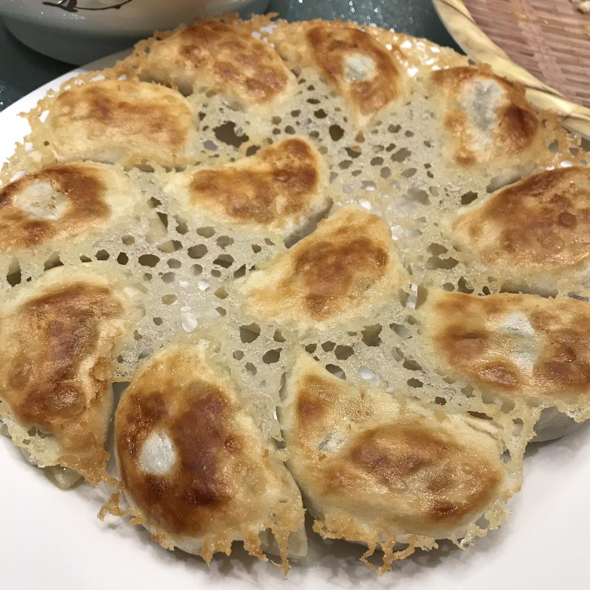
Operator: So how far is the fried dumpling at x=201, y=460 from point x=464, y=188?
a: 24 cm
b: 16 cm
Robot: b
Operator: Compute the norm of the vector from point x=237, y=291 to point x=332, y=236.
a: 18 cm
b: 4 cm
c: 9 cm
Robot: b
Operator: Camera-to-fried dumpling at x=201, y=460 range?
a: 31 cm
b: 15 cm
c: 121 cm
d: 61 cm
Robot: a
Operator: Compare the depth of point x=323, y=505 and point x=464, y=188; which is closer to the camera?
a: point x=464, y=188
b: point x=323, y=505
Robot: b
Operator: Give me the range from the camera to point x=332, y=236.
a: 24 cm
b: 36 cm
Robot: b
